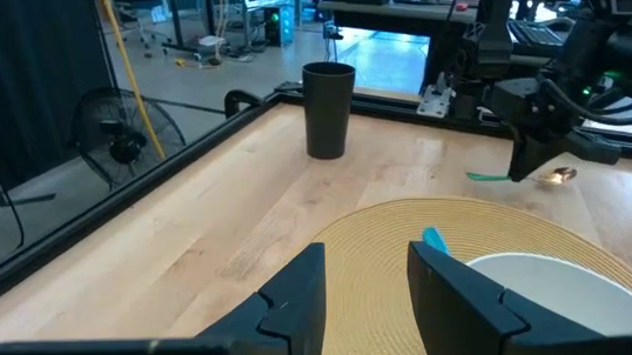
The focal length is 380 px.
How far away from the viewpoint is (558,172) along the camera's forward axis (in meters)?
0.53

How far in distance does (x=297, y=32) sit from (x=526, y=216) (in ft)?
17.31

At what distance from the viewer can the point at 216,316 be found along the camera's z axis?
0.33m

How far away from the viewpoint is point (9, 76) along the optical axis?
193.8 centimetres

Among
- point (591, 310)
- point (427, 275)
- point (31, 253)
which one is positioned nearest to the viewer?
point (427, 275)

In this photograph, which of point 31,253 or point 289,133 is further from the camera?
point 289,133

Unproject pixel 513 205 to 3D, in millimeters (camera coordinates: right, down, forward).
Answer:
(254, 35, 477)

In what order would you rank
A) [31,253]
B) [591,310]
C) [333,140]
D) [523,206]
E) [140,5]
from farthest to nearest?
1. [140,5]
2. [333,140]
3. [523,206]
4. [31,253]
5. [591,310]

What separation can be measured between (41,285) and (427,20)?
3.283 feet

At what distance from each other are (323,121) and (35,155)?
218.7 cm

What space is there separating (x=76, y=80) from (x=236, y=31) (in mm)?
2700

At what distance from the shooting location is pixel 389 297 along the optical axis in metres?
0.34

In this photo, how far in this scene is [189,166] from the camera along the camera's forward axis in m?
0.56

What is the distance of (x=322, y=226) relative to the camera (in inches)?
17.20

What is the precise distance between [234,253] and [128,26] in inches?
197.01

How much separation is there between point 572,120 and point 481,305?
439 mm

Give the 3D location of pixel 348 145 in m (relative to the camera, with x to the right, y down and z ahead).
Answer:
(0.053, -0.052, 0.623)

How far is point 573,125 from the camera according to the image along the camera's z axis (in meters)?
0.42

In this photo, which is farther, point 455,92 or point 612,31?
point 455,92

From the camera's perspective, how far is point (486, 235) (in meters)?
0.42

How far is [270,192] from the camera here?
0.50 meters

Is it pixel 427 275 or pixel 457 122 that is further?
pixel 457 122

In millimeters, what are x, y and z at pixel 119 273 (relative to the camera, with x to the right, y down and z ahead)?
(-190, 93, 369)
